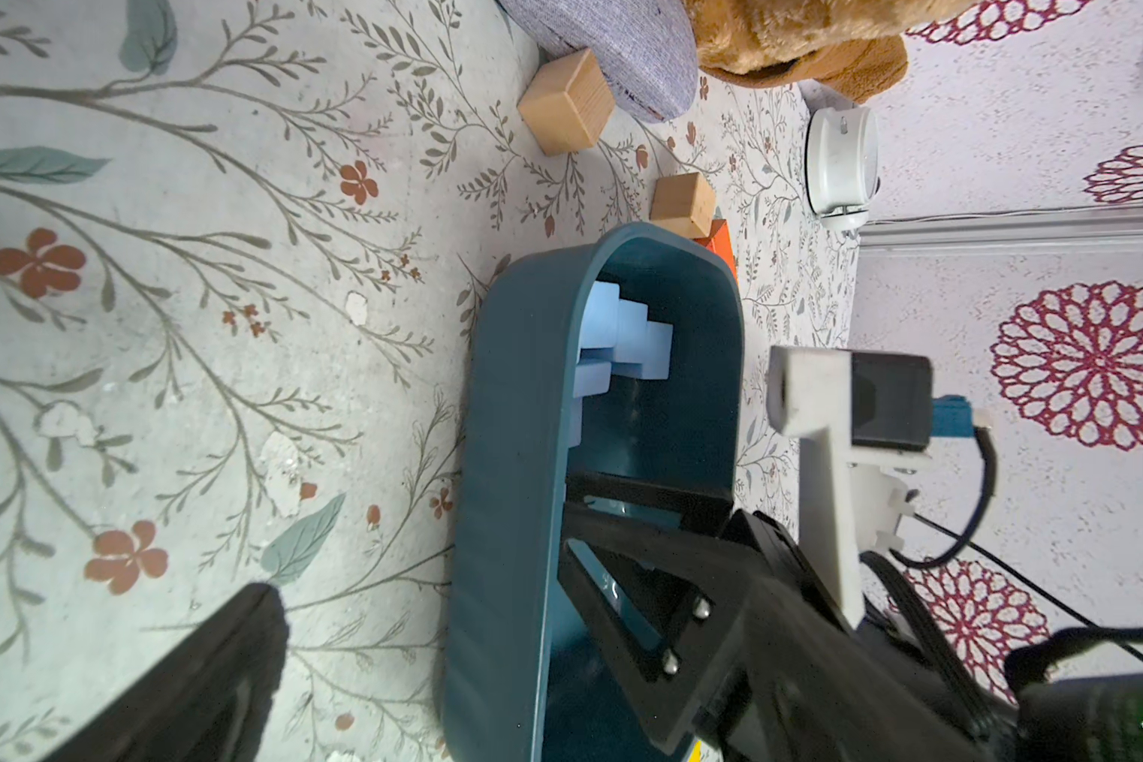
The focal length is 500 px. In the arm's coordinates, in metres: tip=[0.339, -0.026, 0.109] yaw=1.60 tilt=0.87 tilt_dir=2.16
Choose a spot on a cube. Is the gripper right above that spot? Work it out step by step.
Cube: at (568, 103)
Going straight down, the gripper lands at: (299, 470)
Error right in the picture ≈ 0.110 m
Error up in the picture ≈ 0.135 m
Picture right, in the arm's axes = (cos(yaw), sin(yaw)) = (cos(1.60), sin(1.60)) = (-0.029, 1.000)
Picture up, in the arm's axes = (-sin(yaw), cos(yaw)) = (-1.000, -0.029)
Move = error right · picture right + error up · picture up = 0.110 · (-0.029, 1.000) + 0.135 · (-1.000, -0.029) = (-0.138, 0.106) m
Target = tip + move = (0.339, -0.026) + (-0.138, 0.106) = (0.201, 0.080) m
Distance to move = √((-0.138)² + 0.106²) = 0.174 m
Lined up (within 0.02 m)? 0.174 ≥ 0.02, so no
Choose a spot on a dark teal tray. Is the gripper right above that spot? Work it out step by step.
Dark teal tray: at (668, 422)
Going straight down, the gripper lands at: (299, 470)
Error right in the picture ≈ 0.198 m
Error up in the picture ≈ -0.015 m (measured in the arm's xy plane; from this camera angle, the point appears above the landing spot)
Picture right, in the arm's axes = (cos(yaw), sin(yaw)) = (cos(1.60), sin(1.60)) = (-0.029, 1.000)
Picture up, in the arm's axes = (-sin(yaw), cos(yaw)) = (-1.000, -0.029)
Move = error right · picture right + error up · picture up = 0.198 · (-0.029, 1.000) + (-0.015) · (-1.000, -0.029) = (0.009, 0.198) m
Target = tip + move = (0.339, -0.026) + (0.009, 0.198) = (0.348, 0.172) m
Distance to move = √(0.009² + 0.198²) = 0.198 m
Lined up (within 0.02 m)? 0.198 ≥ 0.02, so no
